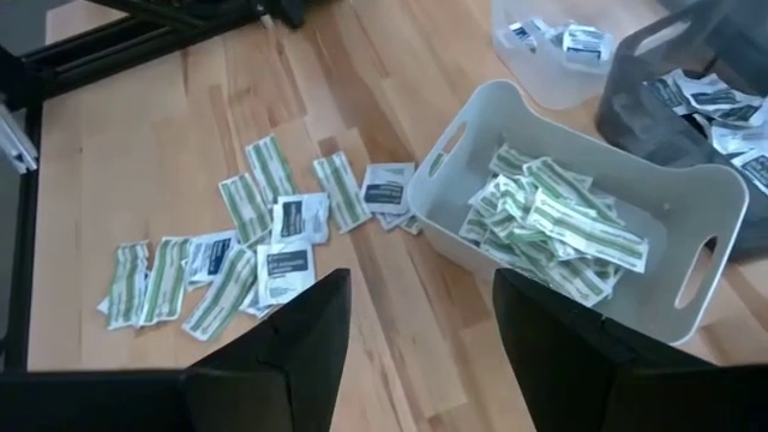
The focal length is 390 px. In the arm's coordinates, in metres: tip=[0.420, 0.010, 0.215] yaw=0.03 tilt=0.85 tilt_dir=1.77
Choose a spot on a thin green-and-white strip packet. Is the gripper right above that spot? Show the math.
Thin green-and-white strip packet: at (163, 298)
Going straight down, the gripper lands at: (459, 366)
Error right in the picture ≈ -0.269 m
Error up in the picture ≈ 0.063 m
Picture right, in the arm's axes = (cos(yaw), sin(yaw)) = (cos(0.03), sin(0.03)) = (1.000, 0.030)
Picture up, in the arm's axes = (-sin(yaw), cos(yaw)) = (-0.030, 1.000)
Move = error right · picture right + error up · picture up = -0.269 · (1.000, 0.030) + 0.063 · (-0.030, 1.000) = (-0.271, 0.055) m
New position = tip + move = (0.420, 0.010) + (-0.271, 0.055) = (0.149, 0.065) m
Length of the move = √((-0.271)² + 0.055²) = 0.277 m
Lined up (within 0.02 m)? 0.277 ≥ 0.02, so no
